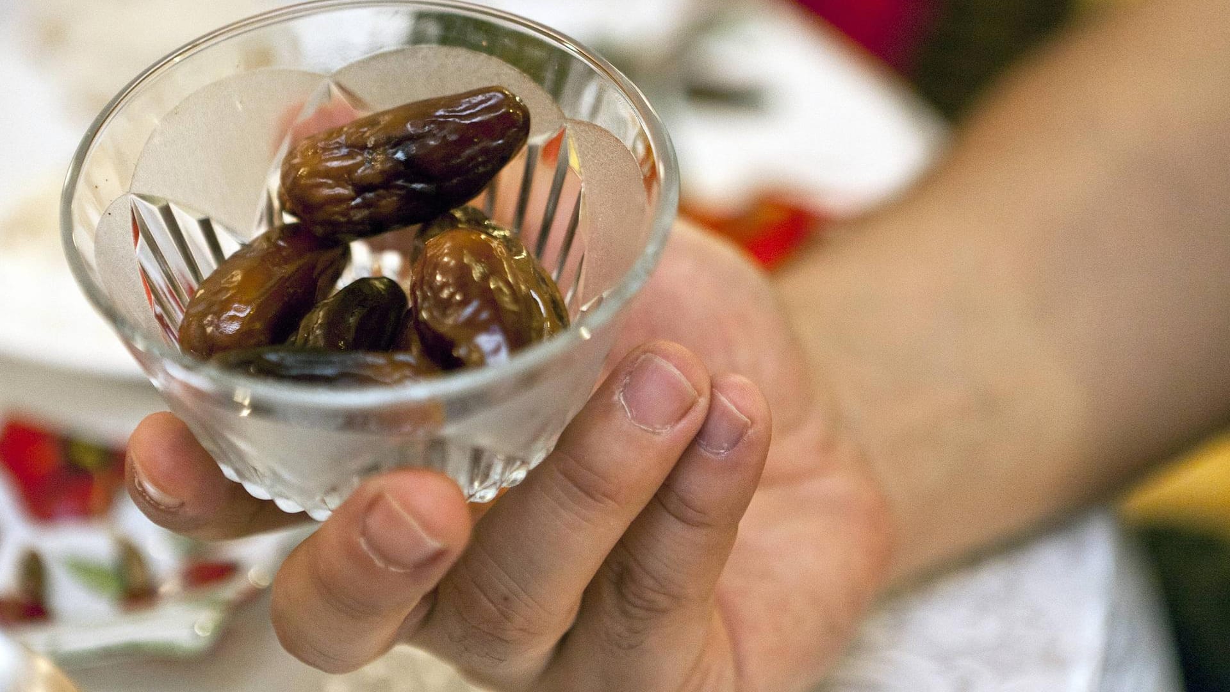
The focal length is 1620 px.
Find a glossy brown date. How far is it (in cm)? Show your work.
Location: (403, 163)
Opposite edges: (283, 204), (529, 116)
Size in pixels = sqrt((529 - 283)^2 + (204 - 116)^2) = 261 px
True size: about 3.8 cm
Depth = focal length * true size / size in pixels = 1620 * 3.8 / 261 = 23.6 cm
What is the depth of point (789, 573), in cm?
30.4
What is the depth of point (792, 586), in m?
0.301
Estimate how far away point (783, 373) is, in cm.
31.9
